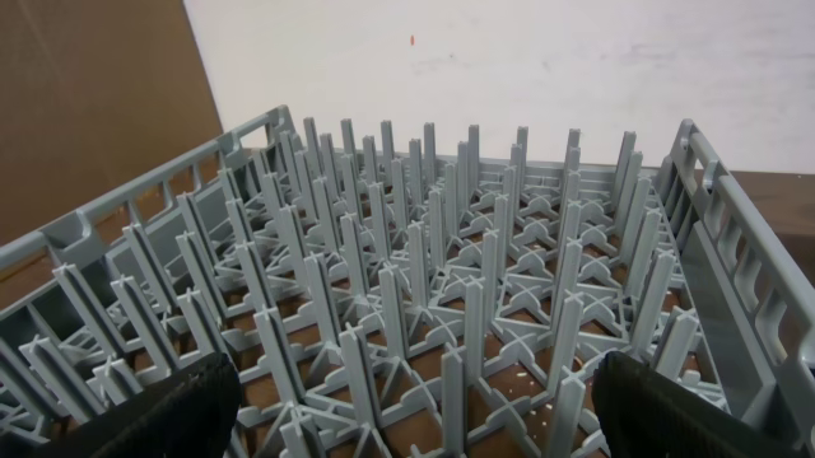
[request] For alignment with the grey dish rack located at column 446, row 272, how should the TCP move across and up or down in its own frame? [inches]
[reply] right by 1.2, down by 4.7
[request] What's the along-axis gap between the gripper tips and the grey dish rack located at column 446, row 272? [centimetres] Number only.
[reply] 23.7
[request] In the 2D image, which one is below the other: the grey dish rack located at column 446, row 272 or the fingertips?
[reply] the fingertips
